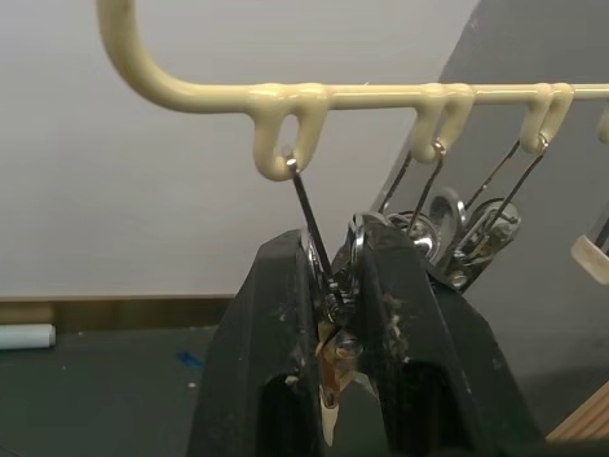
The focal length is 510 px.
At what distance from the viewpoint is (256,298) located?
0.08m

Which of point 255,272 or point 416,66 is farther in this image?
point 416,66

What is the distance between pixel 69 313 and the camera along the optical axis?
37.62 inches

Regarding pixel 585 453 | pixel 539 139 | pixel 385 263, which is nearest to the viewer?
pixel 585 453

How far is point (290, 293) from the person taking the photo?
0.08m

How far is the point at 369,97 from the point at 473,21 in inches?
32.61

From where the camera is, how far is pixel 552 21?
73.3 cm

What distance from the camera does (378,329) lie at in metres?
0.07

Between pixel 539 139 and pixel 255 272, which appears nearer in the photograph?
pixel 255 272

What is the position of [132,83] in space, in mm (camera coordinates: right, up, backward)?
(-29, 25, -86)

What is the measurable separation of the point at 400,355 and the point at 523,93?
96 mm

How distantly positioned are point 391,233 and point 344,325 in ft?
0.06

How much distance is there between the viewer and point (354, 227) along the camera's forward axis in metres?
0.10

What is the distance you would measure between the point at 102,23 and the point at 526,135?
119 mm

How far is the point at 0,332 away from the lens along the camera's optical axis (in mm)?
868

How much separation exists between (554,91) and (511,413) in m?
0.10

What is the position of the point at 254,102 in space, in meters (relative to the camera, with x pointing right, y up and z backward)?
(-0.009, 0.023, -0.092)

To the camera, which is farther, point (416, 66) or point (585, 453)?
point (416, 66)

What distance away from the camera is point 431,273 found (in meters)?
0.08

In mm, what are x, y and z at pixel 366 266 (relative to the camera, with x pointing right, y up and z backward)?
(10, -6, -83)

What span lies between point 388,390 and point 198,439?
2.5cm

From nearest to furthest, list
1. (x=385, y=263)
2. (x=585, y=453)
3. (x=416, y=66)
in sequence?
(x=585, y=453), (x=385, y=263), (x=416, y=66)

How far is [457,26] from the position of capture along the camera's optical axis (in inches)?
33.68
